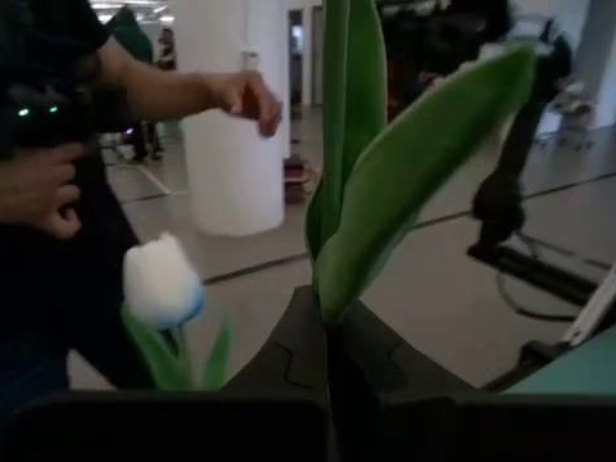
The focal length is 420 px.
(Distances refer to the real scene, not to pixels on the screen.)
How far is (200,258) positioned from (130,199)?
53.74 inches

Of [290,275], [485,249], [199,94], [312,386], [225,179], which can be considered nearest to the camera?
[312,386]

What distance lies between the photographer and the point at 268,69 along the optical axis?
2.493 m

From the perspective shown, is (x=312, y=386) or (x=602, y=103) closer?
(x=312, y=386)

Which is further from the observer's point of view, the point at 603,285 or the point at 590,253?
the point at 590,253

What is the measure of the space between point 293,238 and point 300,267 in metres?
0.374

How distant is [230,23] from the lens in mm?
2286

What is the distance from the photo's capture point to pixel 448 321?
2153 millimetres

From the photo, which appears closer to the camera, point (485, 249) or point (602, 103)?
point (485, 249)

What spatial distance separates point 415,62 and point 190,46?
215.3 centimetres

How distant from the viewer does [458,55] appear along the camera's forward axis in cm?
52.5

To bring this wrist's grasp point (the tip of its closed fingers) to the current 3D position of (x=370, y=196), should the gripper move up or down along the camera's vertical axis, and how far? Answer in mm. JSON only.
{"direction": "up", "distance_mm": 26}

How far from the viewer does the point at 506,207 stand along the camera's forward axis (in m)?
0.814

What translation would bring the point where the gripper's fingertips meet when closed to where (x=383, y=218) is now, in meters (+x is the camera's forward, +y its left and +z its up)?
(-0.027, -0.010, 0.021)

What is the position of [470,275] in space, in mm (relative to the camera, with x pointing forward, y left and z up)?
(2561, -969, -266)

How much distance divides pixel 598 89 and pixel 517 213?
533.8 cm

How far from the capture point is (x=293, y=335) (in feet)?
0.248

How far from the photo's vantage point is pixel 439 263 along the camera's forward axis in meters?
2.699

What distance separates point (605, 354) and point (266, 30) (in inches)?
91.60

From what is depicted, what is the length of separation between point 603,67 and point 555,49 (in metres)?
5.352

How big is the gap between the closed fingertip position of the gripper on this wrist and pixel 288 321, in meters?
0.028

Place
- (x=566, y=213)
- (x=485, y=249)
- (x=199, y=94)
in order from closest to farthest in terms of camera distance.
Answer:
1. (x=199, y=94)
2. (x=485, y=249)
3. (x=566, y=213)

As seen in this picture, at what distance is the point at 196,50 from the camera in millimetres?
2343

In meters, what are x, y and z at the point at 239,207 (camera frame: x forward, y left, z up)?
(2.757, 0.460, 0.157)

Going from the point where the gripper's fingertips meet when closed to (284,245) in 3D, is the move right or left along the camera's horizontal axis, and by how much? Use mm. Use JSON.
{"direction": "left", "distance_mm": 162}

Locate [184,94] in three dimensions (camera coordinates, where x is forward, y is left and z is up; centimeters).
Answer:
(63.4, 19.2, 21.1)

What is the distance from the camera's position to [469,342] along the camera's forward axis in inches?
78.99
